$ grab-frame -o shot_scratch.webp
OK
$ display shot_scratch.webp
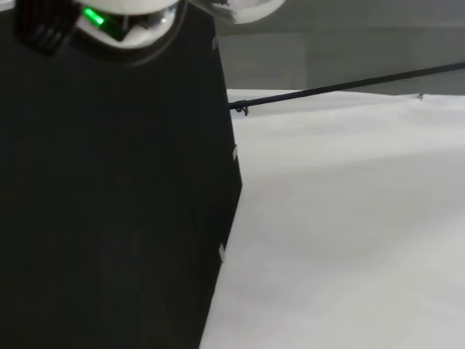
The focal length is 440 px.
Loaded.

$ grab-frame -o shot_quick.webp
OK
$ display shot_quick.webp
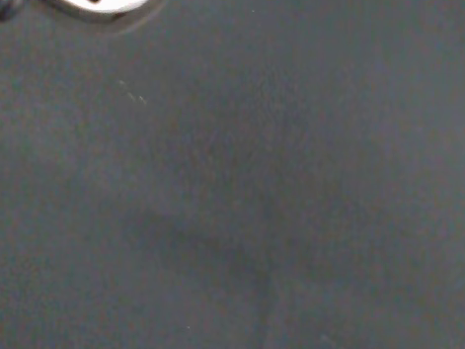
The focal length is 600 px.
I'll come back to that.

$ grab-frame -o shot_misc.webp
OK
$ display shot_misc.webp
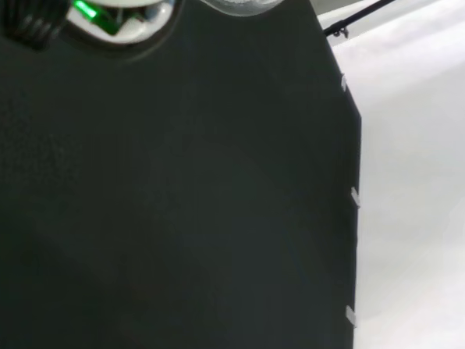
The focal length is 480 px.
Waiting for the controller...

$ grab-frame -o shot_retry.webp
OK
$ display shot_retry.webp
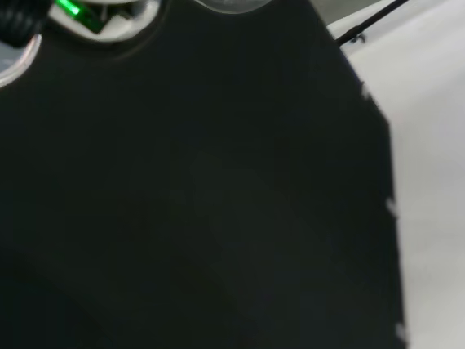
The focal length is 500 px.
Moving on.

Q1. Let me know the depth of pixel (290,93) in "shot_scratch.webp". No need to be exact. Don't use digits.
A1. one thousand three hundred ninety-four millimetres

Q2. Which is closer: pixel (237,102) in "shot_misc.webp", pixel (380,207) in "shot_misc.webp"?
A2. pixel (237,102) in "shot_misc.webp"

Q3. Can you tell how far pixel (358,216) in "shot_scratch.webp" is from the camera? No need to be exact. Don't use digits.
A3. one thousand thirty millimetres

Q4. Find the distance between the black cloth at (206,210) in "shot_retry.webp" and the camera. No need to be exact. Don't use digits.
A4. four hundred ninety-five millimetres

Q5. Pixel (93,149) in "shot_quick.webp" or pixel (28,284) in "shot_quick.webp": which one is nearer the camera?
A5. pixel (28,284) in "shot_quick.webp"

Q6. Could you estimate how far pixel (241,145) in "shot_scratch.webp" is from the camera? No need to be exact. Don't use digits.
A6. one thousand two hundred eighty-one millimetres

